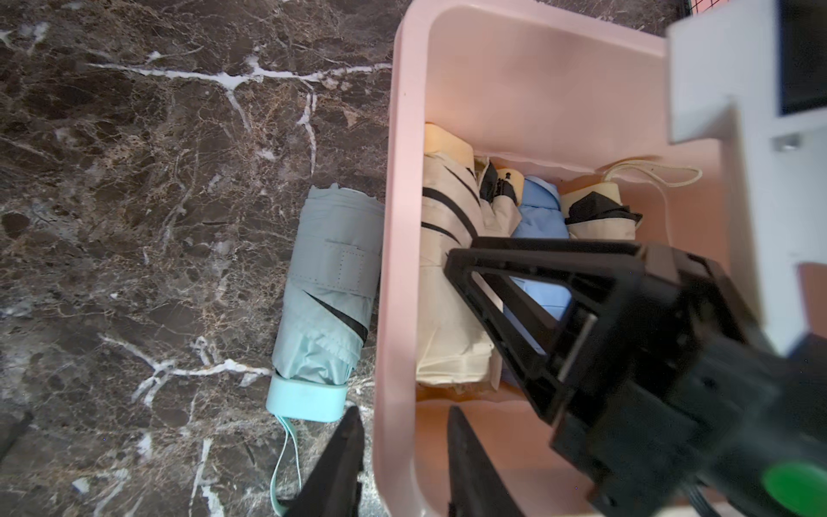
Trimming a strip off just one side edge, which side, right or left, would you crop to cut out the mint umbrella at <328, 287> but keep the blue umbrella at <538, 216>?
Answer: Left.
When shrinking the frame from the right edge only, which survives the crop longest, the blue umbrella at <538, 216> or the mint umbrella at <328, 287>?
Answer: The mint umbrella.
